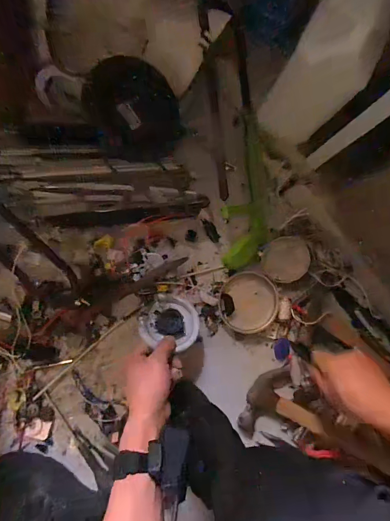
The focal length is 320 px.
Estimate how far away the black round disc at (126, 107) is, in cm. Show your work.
Edge pixels: (132, 56), (132, 160)
True size ≈ 18.4 cm
Size in the image = 160 − 56 = 104 px
Depth = focal length × true size / size in the image = 320 × 18.4 / 104 = 56.6 cm
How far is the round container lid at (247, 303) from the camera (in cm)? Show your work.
Edge pixels: (249, 271), (249, 335)
True size ≈ 11.8 cm
Size in the image = 335 − 271 = 64 px
Depth = focal length × true size / size in the image = 320 × 11.8 / 64 = 59.0 cm
